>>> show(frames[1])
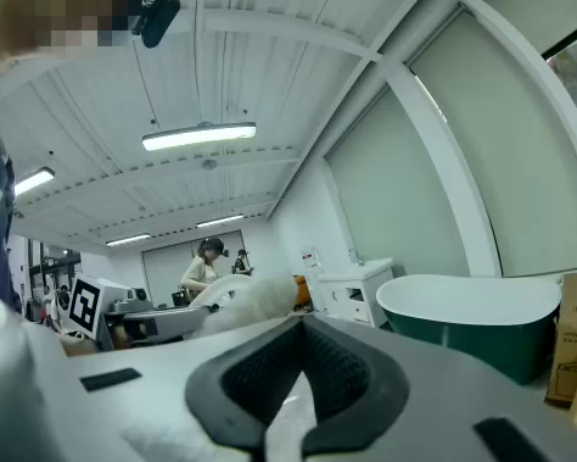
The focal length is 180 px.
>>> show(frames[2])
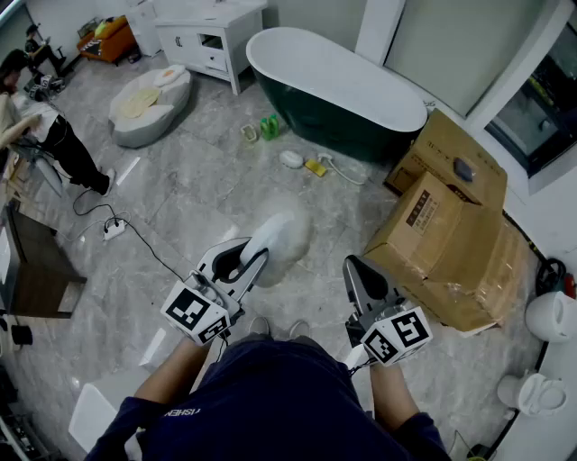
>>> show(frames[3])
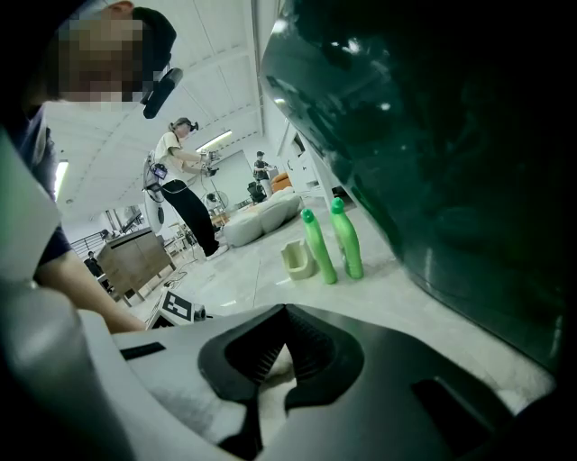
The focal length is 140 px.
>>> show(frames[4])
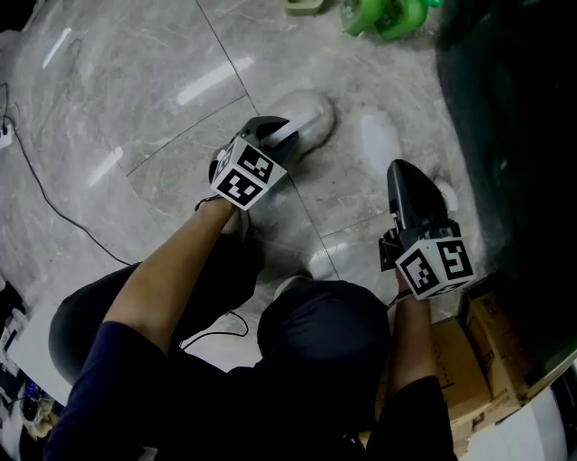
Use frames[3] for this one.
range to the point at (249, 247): 1.08 m.
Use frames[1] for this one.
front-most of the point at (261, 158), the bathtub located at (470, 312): The bathtub located at (470, 312).
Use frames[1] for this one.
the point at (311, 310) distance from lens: 3.42 m.
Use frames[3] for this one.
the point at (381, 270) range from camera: 0.33 m.
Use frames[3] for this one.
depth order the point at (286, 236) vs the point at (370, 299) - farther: The point at (286, 236).
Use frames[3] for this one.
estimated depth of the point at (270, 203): 1.14 m.
